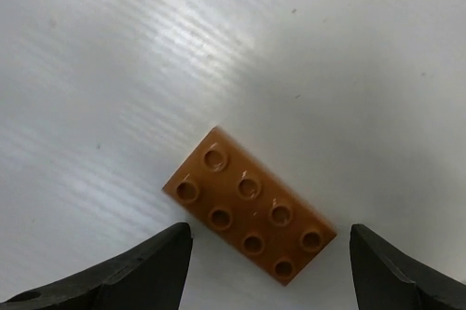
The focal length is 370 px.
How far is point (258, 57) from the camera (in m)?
0.133
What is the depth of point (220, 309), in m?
0.161
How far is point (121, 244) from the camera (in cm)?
15.1
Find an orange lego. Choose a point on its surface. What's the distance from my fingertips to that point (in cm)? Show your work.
Where the fingertips would meet: pixel (268, 231), depth ≈ 14.9 cm
Orange lego: pixel (222, 184), depth ≈ 14.0 cm
Ahead = object depth - fingertip depth = 14.0 - 14.9 = -0.9 cm
Right of the fingertips ≈ -1.7 cm
Down from the fingertips ≈ -1.9 cm
Total distance = √(ahead² + right² + down²) = √((-0.9)² + (-1.7)² + (-1.9)²) = 2.7 cm
